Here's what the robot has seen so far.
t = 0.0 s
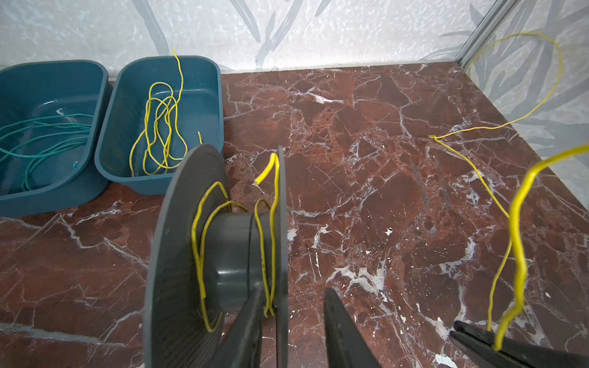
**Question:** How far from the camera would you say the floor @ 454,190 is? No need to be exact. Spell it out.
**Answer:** Thirty-eight centimetres

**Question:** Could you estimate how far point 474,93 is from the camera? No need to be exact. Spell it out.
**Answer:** Fifty-two centimetres

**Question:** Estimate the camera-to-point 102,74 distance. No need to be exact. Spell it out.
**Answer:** Thirty-six centimetres

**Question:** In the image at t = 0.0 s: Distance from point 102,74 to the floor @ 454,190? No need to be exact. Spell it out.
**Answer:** Sixty-six centimetres

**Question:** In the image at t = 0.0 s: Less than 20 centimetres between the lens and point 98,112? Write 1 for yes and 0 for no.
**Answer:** 0

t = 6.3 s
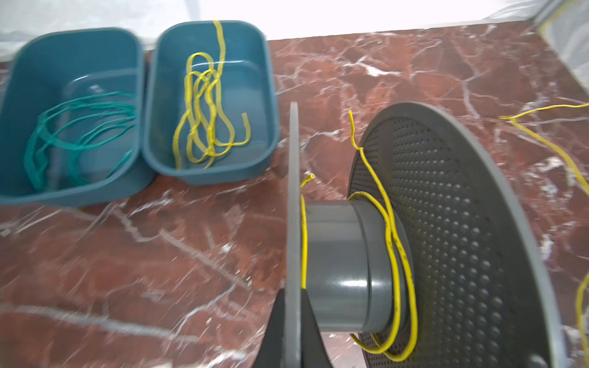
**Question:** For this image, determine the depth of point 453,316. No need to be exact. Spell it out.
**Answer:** Eight centimetres

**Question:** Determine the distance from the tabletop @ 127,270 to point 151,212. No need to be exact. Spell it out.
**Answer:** Seven centimetres

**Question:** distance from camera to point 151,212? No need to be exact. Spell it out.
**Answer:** Twenty-eight centimetres

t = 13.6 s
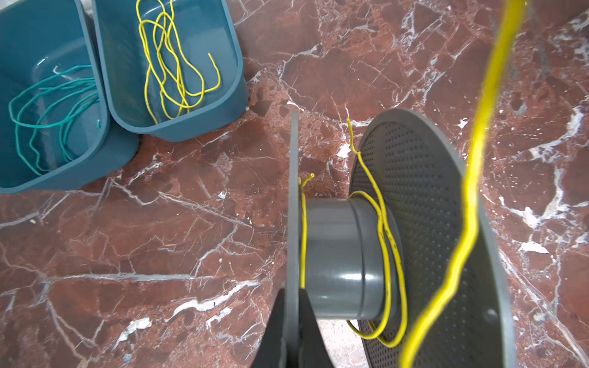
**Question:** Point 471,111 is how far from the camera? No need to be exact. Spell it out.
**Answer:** Twenty-seven centimetres

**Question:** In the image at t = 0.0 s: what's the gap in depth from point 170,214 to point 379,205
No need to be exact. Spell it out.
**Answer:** Twenty-four centimetres

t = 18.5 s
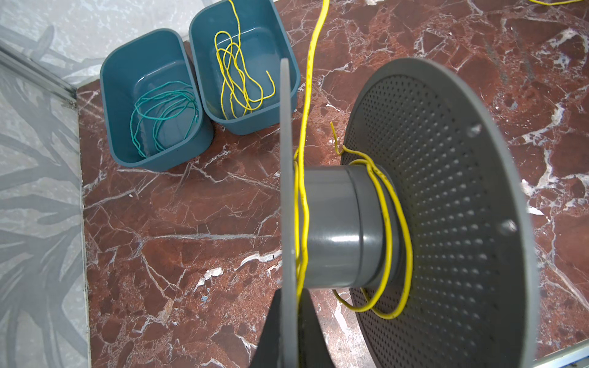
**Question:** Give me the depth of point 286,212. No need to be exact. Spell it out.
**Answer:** Seven centimetres

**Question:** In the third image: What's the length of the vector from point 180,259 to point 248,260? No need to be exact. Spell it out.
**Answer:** Nine centimetres

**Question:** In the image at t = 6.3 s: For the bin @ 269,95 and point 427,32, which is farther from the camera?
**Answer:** Point 427,32

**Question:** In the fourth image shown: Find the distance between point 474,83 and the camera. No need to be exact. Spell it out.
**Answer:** Thirty-six centimetres

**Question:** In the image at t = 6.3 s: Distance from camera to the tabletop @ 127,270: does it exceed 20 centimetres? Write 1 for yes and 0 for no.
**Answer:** 1

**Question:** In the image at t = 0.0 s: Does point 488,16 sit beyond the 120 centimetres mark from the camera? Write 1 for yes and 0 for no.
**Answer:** 0

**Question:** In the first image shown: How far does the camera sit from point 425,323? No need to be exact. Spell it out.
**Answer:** Twenty-eight centimetres

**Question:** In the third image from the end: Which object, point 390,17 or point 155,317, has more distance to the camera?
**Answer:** Point 390,17

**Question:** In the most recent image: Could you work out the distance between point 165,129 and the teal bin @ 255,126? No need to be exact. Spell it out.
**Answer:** Twenty centimetres

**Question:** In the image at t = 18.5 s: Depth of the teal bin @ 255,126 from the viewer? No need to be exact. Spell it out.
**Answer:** Thirty-six centimetres

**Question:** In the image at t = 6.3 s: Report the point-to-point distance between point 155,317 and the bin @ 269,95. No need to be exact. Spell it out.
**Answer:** Thirty centimetres

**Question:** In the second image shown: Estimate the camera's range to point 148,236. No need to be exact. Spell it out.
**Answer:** Twenty-seven centimetres

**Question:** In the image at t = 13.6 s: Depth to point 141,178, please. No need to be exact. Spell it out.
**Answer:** Twenty-nine centimetres

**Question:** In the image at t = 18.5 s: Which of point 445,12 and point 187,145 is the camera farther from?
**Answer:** Point 445,12

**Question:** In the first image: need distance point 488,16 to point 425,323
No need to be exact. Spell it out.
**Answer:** Seventy-one centimetres

